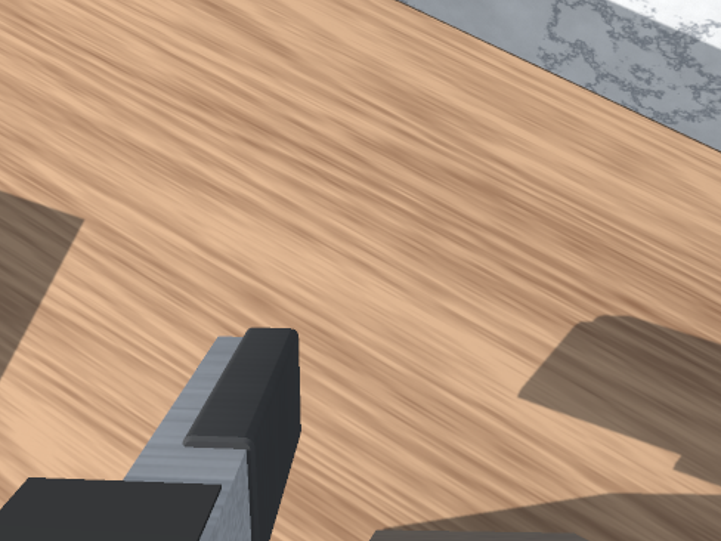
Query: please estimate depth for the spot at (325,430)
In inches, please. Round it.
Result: About 7 inches
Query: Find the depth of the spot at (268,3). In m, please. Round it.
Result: About 0.21 meters
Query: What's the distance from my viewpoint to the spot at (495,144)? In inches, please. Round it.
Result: About 7 inches
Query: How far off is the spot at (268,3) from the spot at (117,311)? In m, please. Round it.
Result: About 0.11 meters
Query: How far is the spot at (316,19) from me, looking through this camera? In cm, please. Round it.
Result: About 20 centimeters
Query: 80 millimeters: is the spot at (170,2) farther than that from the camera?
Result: Yes
